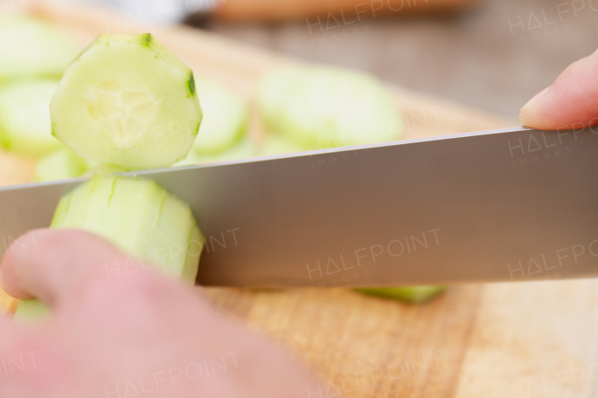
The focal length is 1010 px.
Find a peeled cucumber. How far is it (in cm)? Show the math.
Position in the image: (131, 226)
Edges: (52, 219), (203, 235)
Span in pixels = sqrt((203 - 52)^2 + (235 - 219)^2) = 152 px
True span: about 3.9 cm
Distance = focal length * true span / span in pixels = 1010 * 3.9 / 152 = 25.9 cm
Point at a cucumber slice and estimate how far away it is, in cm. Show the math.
Position in the image: (128, 104)
Edges: (56, 92), (200, 118)
Span in pixels = sqrt((200 - 56)^2 + (118 - 92)^2) = 146 px
True span: about 3.7 cm
Distance = focal length * true span / span in pixels = 1010 * 3.7 / 146 = 25.6 cm
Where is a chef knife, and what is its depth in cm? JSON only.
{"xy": [403, 200], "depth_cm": 27.1}
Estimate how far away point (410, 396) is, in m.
0.294
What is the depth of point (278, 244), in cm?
28.2
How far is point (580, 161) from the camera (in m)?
0.263
